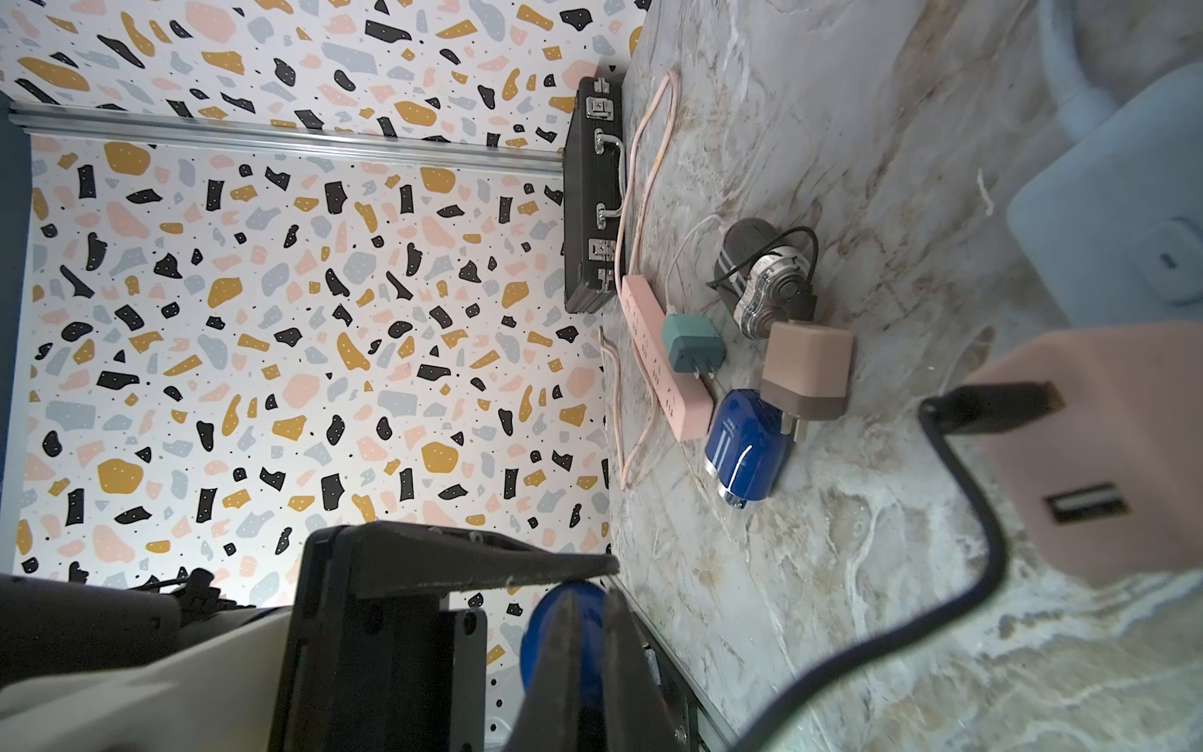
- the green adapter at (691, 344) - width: 4.8 centimetres
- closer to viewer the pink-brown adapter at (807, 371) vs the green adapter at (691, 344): the pink-brown adapter
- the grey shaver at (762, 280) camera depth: 24.2 centimetres
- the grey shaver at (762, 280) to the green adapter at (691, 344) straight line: 9.9 centimetres
